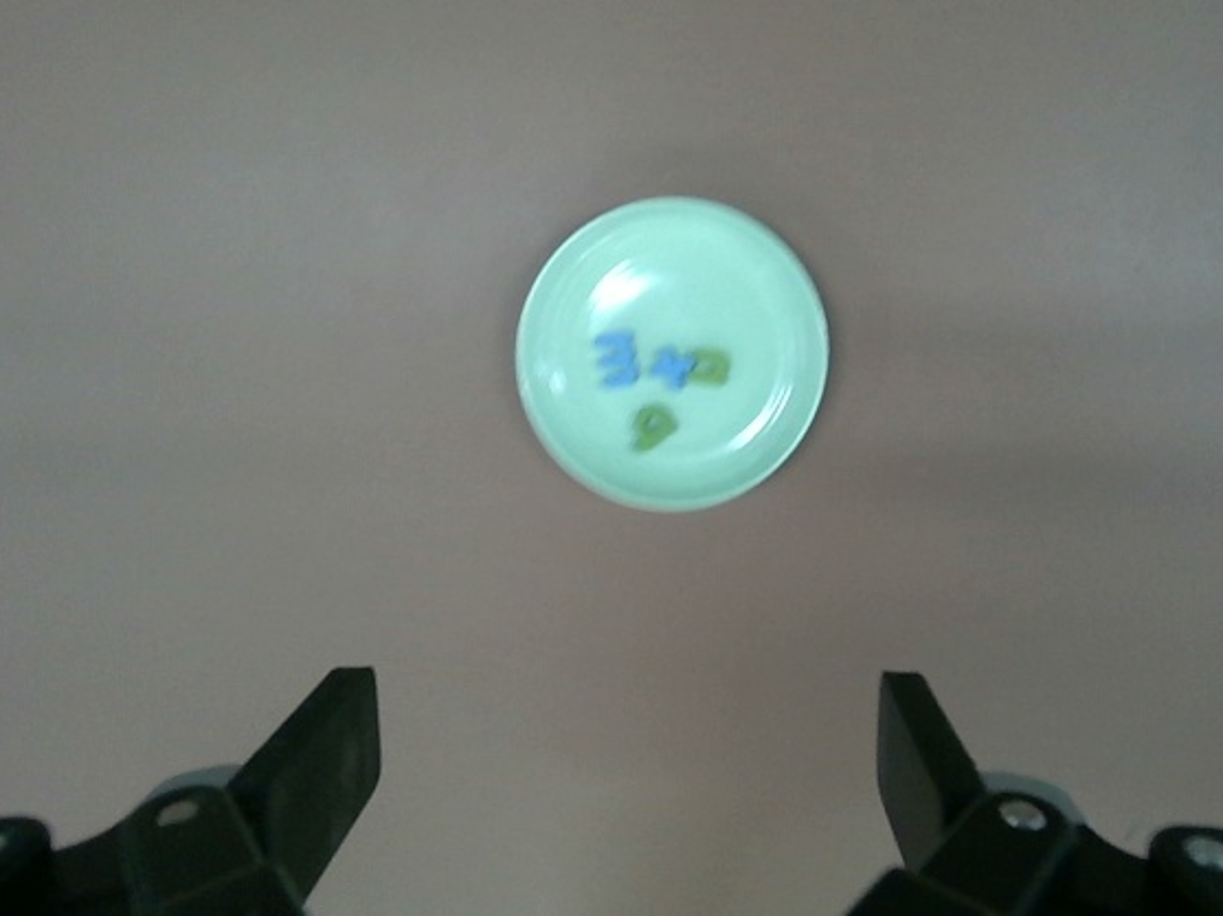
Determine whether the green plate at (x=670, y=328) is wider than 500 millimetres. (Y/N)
N
